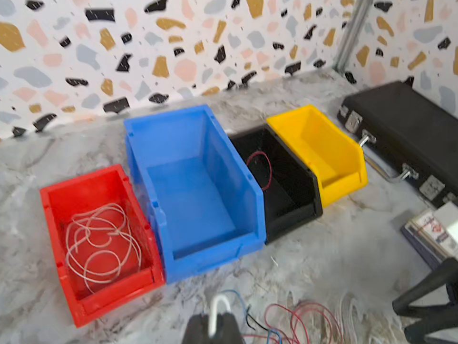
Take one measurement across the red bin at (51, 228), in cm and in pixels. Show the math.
Real size ~ 18.2 cm
Edges: (80, 176), (122, 305)
Apparent size = sqrt((122 - 80)**2 + (305 - 176)**2) = 136 px
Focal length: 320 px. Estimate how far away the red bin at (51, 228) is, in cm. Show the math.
Depth = focal length * real size / apparent size = 320 * 18.2 / 136 = 42.8 cm
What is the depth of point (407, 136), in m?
0.647
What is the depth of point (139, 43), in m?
0.641
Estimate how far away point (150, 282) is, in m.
0.430
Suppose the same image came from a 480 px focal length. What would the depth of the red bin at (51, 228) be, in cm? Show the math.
Depth = focal length * real size / apparent size = 480 * 18.2 / 136 = 64.2 cm
